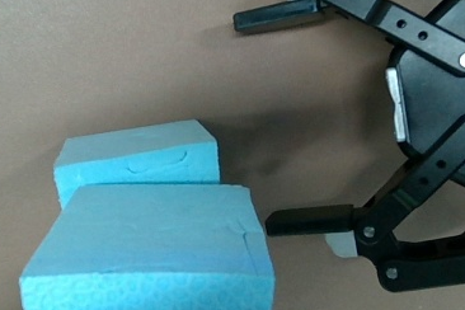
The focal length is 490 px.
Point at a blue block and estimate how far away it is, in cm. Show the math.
Position in the image: (172, 153)
Opposite edges: (55, 174), (216, 149)
Span in the image = √((216 − 55)² + (174 − 149)²) = 163 px
Real span ≈ 5.9 cm
Distance from the camera = focal length × real span ÷ span in the image = 490 × 5.9 ÷ 163 = 17.7 cm
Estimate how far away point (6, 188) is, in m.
0.23
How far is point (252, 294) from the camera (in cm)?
11.6
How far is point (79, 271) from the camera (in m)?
0.11
